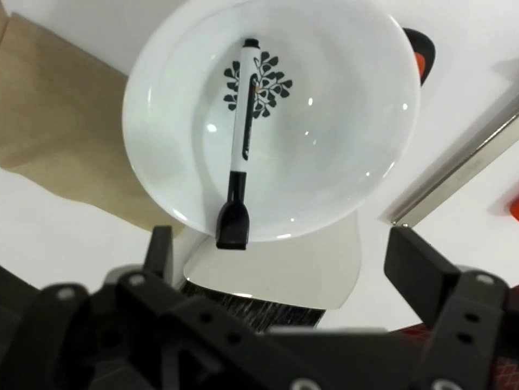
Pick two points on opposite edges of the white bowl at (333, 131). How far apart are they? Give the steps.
Physical span ≈ 14.5 cm
Opposite edges: (122, 120), (415, 120)
Apparent span = 415 - 122 = 293 px
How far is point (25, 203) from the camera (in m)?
0.294
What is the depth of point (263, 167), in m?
0.235
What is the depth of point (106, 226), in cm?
31.1
